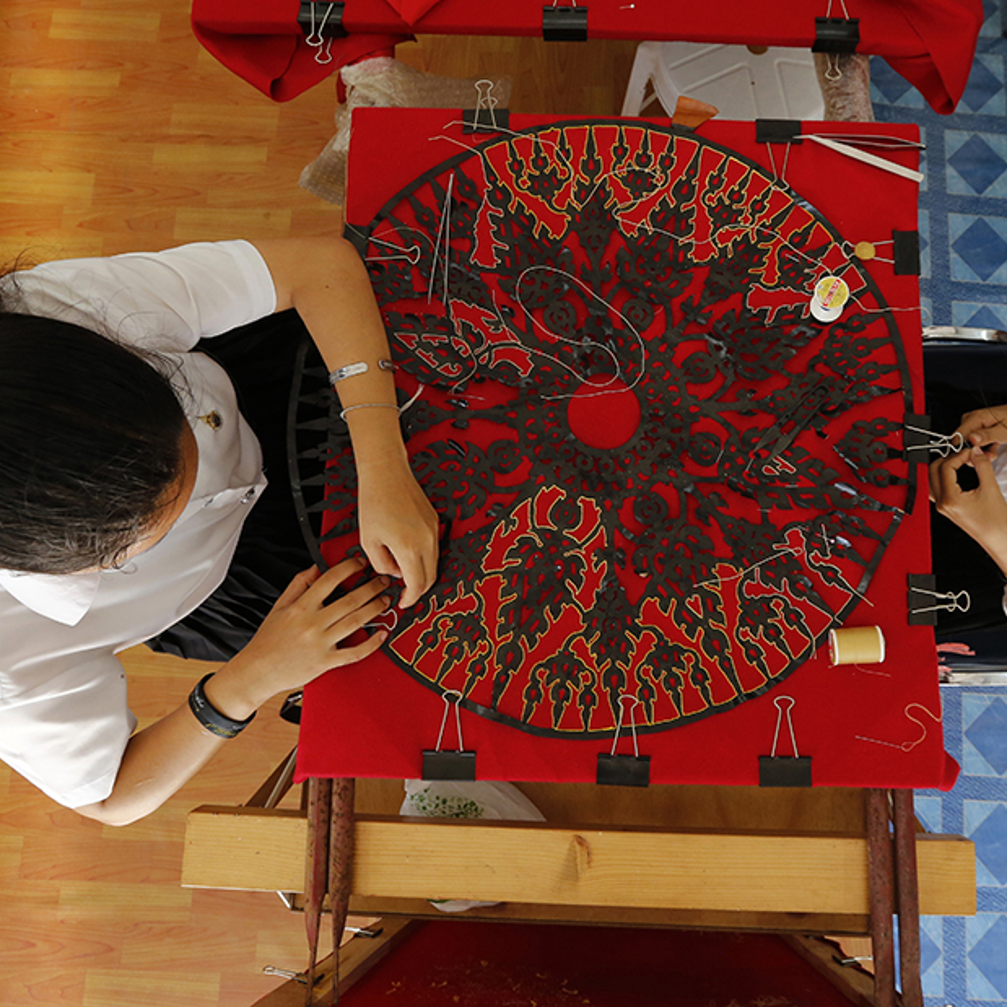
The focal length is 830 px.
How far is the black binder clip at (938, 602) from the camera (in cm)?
108.4
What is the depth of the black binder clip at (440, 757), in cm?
102.6
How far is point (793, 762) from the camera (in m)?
1.035
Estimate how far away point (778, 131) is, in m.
1.185
